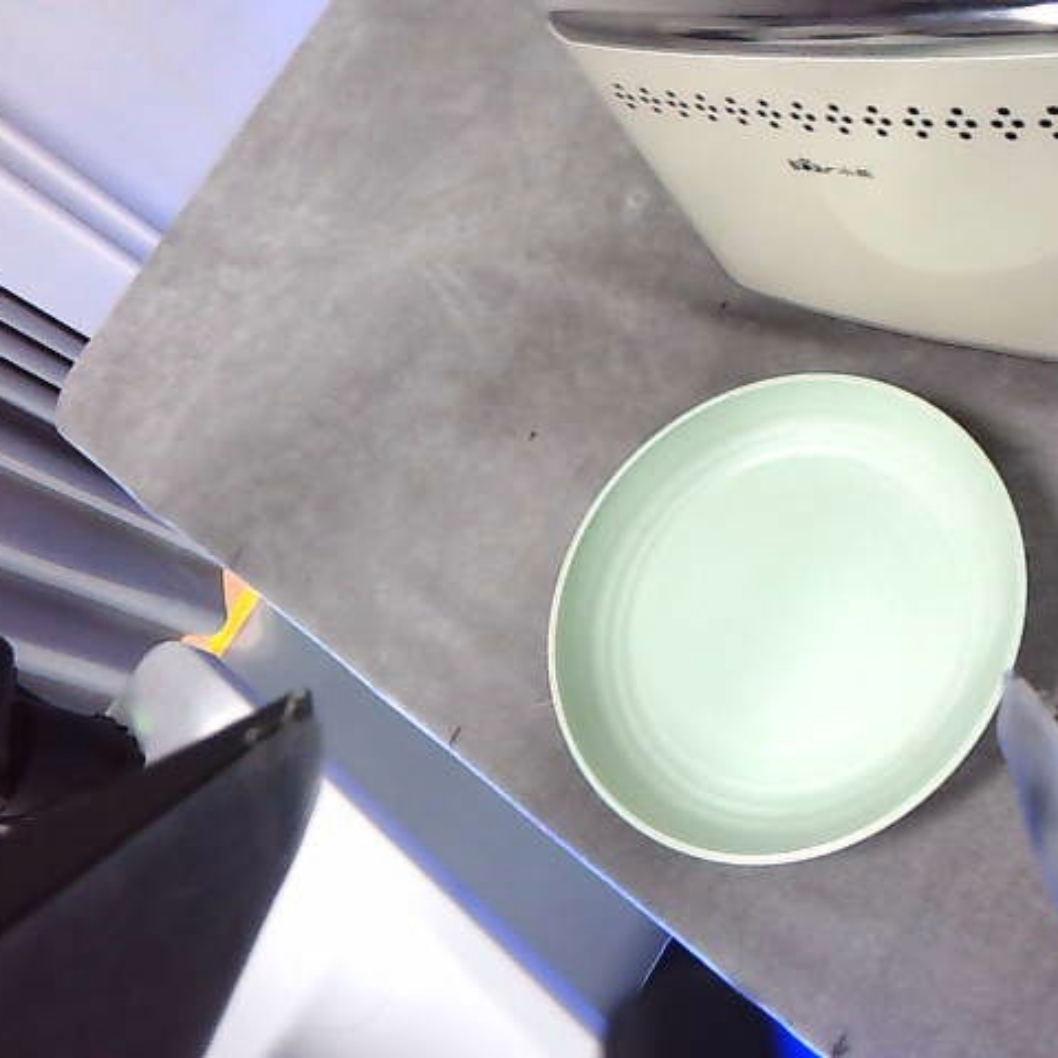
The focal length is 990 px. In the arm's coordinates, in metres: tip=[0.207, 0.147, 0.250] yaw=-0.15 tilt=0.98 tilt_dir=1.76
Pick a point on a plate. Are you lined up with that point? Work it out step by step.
Plate: at (787, 607)
Going straight down, the gripper lands at: (994, 946)
Offset right in the picture ≈ -0.059 m
Offset up in the picture ≈ 0.127 m
Picture right, in the arm's axes = (cos(yaw), sin(yaw)) = (cos(-0.15), sin(-0.15)) = (0.989, -0.149)
Picture up, in the arm's axes = (-sin(yaw), cos(yaw)) = (0.149, 0.989)
Move = offset right × picture right + offset up × picture up = -0.059 × (0.989, -0.149) + 0.127 × (0.149, 0.989) = (-0.039, 0.134) m
Goal = tip + move = (0.207, 0.147) + (-0.039, 0.134) = (0.168, 0.281) m
Distance to move = √((-0.039)² + 0.134²) = 0.140 m
Lined up (within 0.02 m)? 0.140 ≥ 0.02, so no
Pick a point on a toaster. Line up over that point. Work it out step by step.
Toaster: at (986, 179)
Going straight down, the gripper lands at: (994, 946)
Offset right in the picture ≈ 0.050 m
Offset up in the picture ≈ 0.191 m
Picture right, in the arm's axes = (cos(yaw), sin(yaw)) = (cos(-0.15), sin(-0.15)) = (0.989, -0.149)
Picture up, in the arm's axes = (-sin(yaw), cos(yaw)) = (0.149, 0.989)
Move = offset right × picture right + offset up × picture up = 0.050 × (0.989, -0.149) + 0.191 × (0.149, 0.989) = (0.078, 0.181) m
Goal = tip + move = (0.207, 0.147) + (0.078, 0.181) = (0.285, 0.328) m
Distance to move = √(0.078² + 0.181²) = 0.197 m
Lined up already (within 0.02 m)? 0.197 ≥ 0.02, so no
